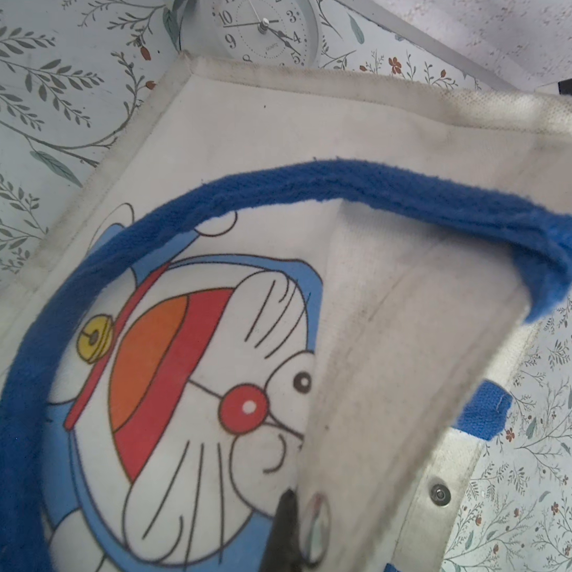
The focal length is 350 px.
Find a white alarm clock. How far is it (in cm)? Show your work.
Pixel: (260, 29)
Opposite edges: (172, 31), (319, 31)
Size in pixels = 319 - 172 = 147 px
True size ~ 12.3 cm
Distance from the camera = focal length * true size / size in pixels = 350 * 12.3 / 147 = 29.3 cm
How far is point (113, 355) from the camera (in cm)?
14.9
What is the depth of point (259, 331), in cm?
13.4
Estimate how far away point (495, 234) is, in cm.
8.0
